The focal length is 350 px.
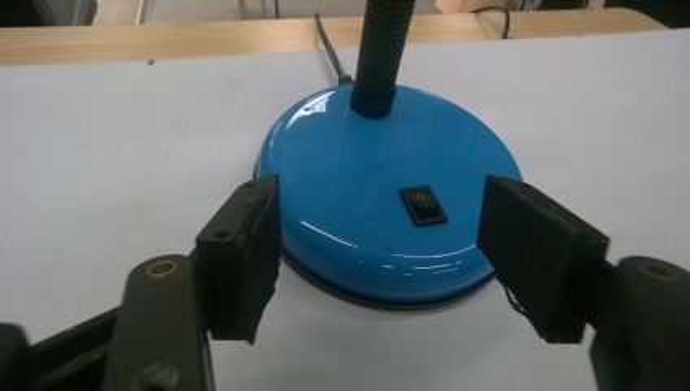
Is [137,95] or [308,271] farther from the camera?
[137,95]

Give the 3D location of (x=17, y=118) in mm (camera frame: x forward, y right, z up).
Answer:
(205, -192, 45)

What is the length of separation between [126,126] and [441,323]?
206 millimetres

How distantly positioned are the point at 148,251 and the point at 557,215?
15.9 centimetres

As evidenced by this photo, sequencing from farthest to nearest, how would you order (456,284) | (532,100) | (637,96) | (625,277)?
(637,96)
(532,100)
(456,284)
(625,277)

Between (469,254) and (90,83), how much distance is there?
256 millimetres

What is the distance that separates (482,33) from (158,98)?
323 mm

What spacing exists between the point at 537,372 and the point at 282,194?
129mm

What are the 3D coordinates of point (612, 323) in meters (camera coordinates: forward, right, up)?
(0.063, 0.048, -0.023)

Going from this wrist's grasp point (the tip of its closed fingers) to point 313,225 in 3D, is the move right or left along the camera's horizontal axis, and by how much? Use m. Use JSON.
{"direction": "left", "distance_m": 0.023}

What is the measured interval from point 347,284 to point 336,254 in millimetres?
14

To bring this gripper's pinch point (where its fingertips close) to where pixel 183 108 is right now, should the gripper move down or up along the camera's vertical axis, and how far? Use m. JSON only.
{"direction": "up", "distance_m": 0.058}

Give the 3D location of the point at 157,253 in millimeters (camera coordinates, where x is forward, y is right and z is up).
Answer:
(159, -85, -26)

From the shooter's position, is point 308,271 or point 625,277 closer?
point 625,277

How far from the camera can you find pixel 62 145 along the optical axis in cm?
19.5

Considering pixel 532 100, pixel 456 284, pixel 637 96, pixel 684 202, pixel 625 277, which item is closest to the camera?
pixel 625 277

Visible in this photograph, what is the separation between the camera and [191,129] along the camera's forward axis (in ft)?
0.70

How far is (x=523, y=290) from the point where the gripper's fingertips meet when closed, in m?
0.05

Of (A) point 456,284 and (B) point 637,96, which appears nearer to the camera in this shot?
(A) point 456,284

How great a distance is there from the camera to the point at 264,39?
327mm

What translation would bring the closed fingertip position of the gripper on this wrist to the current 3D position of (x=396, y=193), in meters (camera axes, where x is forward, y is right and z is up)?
(0.051, 0.014, 0.003)

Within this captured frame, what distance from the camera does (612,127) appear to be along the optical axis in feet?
0.86

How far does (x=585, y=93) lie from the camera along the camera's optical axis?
290 mm

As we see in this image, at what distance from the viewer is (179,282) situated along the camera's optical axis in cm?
6.4

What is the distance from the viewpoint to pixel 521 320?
0.16 metres

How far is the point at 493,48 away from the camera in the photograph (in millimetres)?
321

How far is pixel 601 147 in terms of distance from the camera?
245 mm
